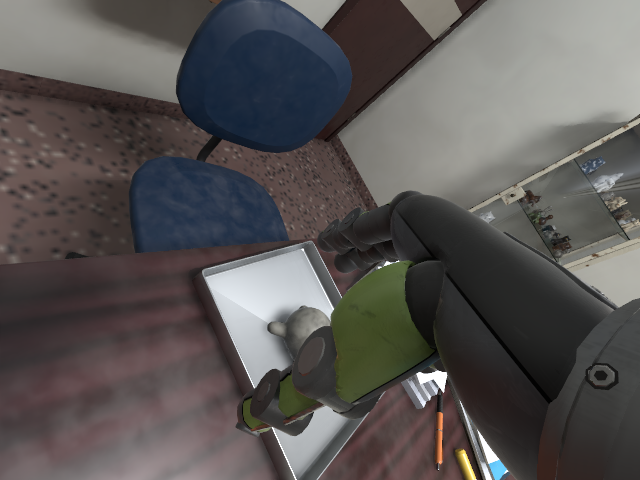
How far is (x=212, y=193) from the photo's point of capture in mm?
831

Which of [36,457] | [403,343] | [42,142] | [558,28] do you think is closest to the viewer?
[403,343]

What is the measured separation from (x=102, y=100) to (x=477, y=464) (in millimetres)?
1612

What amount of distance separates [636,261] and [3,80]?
2.80 m

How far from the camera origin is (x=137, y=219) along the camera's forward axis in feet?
2.21

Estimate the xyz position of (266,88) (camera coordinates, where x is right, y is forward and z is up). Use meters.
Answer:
(-0.114, 0.698, 0.322)

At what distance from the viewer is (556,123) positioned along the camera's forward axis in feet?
5.93

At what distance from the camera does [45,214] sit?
38.45 inches

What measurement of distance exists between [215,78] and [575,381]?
0.71 meters

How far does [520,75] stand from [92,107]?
214.3cm

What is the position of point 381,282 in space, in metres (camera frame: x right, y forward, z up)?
(0.017, 0.092, -0.012)

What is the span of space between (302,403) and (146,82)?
4.990ft

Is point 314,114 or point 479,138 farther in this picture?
point 479,138

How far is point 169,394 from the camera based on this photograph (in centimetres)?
29.1

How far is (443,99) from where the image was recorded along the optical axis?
2.11 metres

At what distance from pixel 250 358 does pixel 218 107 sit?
541 millimetres

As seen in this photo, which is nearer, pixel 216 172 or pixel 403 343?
pixel 403 343

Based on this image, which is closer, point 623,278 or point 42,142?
point 42,142

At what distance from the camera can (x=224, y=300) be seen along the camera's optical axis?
0.37m

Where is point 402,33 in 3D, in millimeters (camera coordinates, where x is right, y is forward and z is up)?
(450, 1790, 1125)

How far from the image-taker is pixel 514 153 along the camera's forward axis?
1941 millimetres

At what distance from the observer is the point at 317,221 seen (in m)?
1.97

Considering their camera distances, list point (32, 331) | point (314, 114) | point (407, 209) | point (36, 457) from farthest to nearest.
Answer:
1. point (314, 114)
2. point (32, 331)
3. point (36, 457)
4. point (407, 209)
